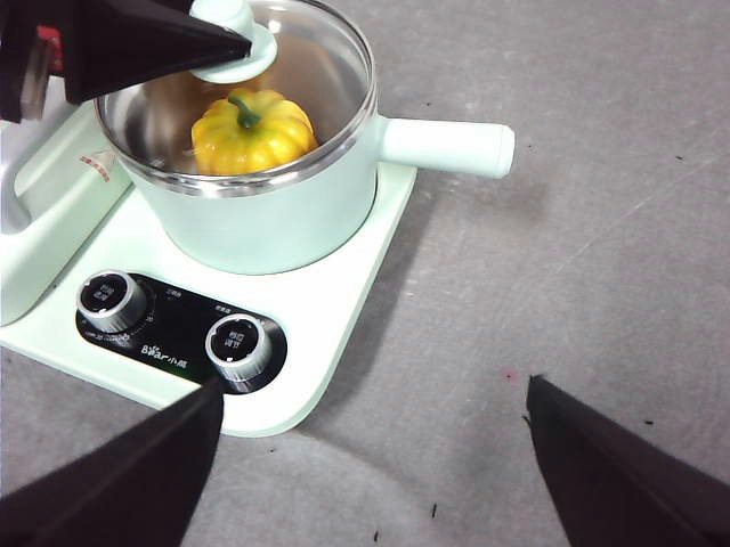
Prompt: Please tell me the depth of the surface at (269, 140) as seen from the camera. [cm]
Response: 32.1 cm

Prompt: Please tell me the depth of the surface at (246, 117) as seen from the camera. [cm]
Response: 32.4 cm

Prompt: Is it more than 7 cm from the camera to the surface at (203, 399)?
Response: Yes

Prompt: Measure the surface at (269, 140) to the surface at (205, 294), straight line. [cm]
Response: 10.4 cm

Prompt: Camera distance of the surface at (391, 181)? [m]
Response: 0.366 m

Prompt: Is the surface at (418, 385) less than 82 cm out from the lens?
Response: Yes

